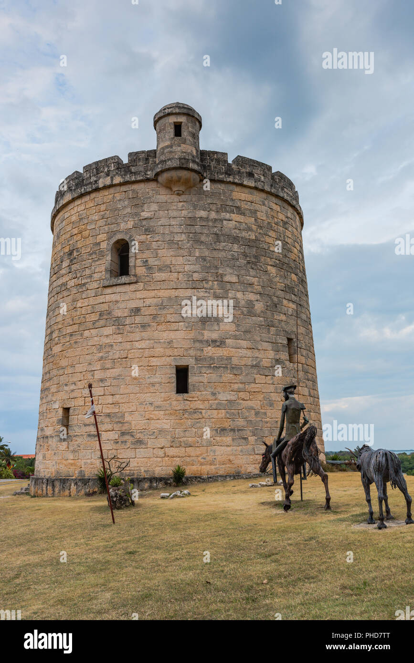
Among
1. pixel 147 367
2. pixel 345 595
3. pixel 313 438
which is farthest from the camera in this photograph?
pixel 147 367

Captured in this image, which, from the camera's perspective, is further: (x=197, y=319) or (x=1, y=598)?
(x=197, y=319)

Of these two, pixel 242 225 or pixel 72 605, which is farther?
pixel 242 225

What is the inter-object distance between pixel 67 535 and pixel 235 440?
5.97 m

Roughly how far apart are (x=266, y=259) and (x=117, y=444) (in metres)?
7.28

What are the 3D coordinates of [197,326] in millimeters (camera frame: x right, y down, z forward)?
(-262, -131, 14086)

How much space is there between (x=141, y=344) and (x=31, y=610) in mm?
9267

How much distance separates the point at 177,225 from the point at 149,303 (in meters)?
2.56

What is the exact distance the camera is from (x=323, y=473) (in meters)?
8.21

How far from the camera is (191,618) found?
4484mm

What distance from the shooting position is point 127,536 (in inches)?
310

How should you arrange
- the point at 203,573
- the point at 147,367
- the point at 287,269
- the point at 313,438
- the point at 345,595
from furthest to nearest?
the point at 287,269 > the point at 147,367 > the point at 313,438 > the point at 203,573 > the point at 345,595

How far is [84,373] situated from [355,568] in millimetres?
10859

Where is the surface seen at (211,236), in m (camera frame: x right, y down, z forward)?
(0.15, -2.88, 14.85)

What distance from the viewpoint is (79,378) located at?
14.7 meters

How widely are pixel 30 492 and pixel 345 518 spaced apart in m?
11.0

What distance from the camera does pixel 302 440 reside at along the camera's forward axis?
8148mm

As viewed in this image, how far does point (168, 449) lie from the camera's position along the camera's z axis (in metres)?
13.2

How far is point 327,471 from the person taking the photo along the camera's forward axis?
50.3 ft

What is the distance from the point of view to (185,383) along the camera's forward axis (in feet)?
46.1

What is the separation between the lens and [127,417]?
1361 centimetres

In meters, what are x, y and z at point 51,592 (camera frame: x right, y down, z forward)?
(-1.80, 3.02, 5.66)

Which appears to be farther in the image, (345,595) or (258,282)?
(258,282)
